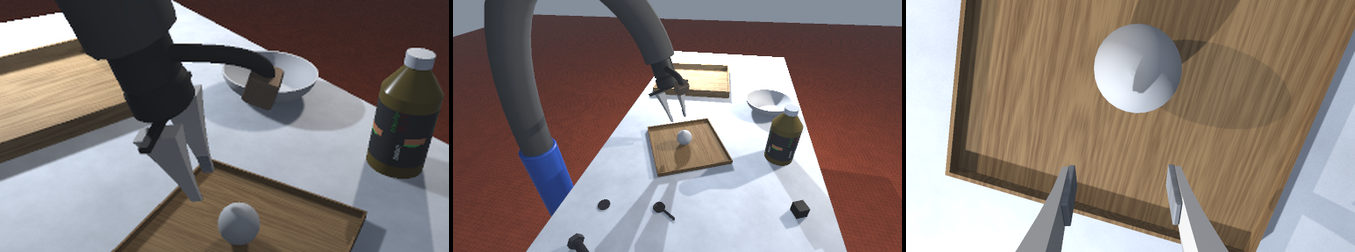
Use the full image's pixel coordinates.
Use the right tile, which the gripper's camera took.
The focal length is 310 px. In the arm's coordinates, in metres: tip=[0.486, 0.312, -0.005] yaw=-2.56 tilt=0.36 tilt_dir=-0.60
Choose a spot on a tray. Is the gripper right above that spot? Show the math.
Tray: at (1123, 157)
Going straight down, the gripper lands at: (1135, 133)
Error right in the picture ≈ -0.007 m
Error up in the picture ≈ -0.014 m
Picture right, in the arm's axes = (cos(yaw), sin(yaw)) = (cos(-2.56), sin(-2.56)) = (-0.836, -0.549)
Picture up, in the arm's axes = (-sin(yaw), cos(yaw)) = (0.549, -0.836)
Move = error right × picture right + error up × picture up = -0.007 × (-0.836, -0.549) + (-0.014) × (0.549, -0.836) = (-0.002, 0.016) m
Goal = tip + move = (0.486, 0.312) + (-0.002, 0.016) = (0.484, 0.328) m
Distance to move = √((-0.002)² + 0.016²) = 0.016 m
Lined up (within 0.02 m)? 0.016 < 0.02, so yes
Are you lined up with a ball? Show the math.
Ball: at (1137, 68)
Going straight down, the gripper lands at: (1135, 133)
Error right in the picture ≈ 0.005 m
Error up in the picture ≈ 0.039 m
Picture right, in the arm's axes = (cos(yaw), sin(yaw)) = (cos(-2.56), sin(-2.56)) = (-0.836, -0.549)
Picture up, in the arm's axes = (-sin(yaw), cos(yaw)) = (0.549, -0.836)
Move = error right × picture right + error up × picture up = 0.005 × (-0.836, -0.549) + 0.039 × (0.549, -0.836) = (0.017, -0.035) m
Goal = tip + move = (0.486, 0.312) + (0.017, -0.035) = (0.503, 0.277) m
Distance to move = √(0.017² + (-0.035)²) = 0.039 m
Lined up (within 0.02 m)? 0.039 ≥ 0.02, so no
